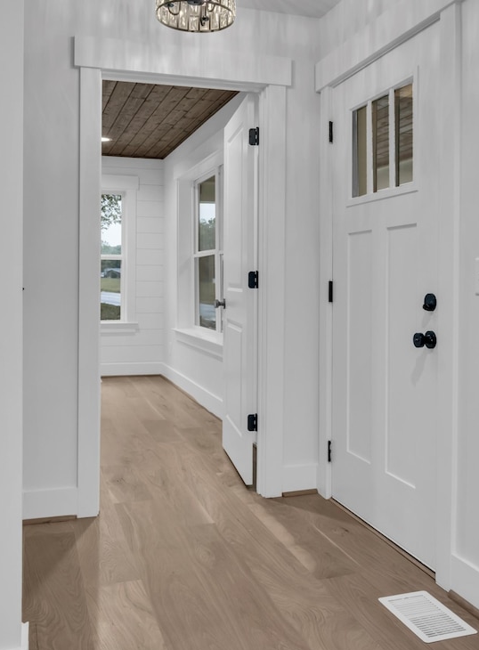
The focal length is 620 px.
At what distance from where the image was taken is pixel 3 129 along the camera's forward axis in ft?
5.06

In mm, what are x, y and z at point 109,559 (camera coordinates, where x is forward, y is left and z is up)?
(2424, 497, -898)

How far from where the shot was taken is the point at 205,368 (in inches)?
207

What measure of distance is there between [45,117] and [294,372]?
1662 mm

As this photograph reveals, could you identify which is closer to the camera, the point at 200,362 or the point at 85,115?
the point at 85,115

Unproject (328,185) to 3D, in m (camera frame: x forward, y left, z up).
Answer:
(3.02, -0.43, 0.68)

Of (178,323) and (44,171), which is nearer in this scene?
(44,171)

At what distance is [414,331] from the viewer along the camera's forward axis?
239 centimetres

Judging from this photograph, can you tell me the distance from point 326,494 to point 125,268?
4.43 m

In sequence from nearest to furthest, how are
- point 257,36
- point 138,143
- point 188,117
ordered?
point 257,36 → point 188,117 → point 138,143

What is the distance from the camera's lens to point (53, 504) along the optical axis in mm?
2820

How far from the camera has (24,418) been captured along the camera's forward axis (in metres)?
2.75

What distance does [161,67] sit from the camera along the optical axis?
9.31ft

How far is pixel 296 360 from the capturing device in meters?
3.12

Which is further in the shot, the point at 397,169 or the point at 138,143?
the point at 138,143

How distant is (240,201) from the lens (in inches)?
135

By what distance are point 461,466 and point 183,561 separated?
109 centimetres

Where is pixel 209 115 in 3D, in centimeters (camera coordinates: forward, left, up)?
(495, 24, 168)

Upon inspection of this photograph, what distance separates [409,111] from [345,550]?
1.74 m

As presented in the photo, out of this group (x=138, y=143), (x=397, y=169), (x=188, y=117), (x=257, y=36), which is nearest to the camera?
(x=397, y=169)

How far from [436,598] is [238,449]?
148 centimetres

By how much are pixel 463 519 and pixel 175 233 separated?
465 centimetres

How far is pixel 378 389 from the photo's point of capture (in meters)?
2.64
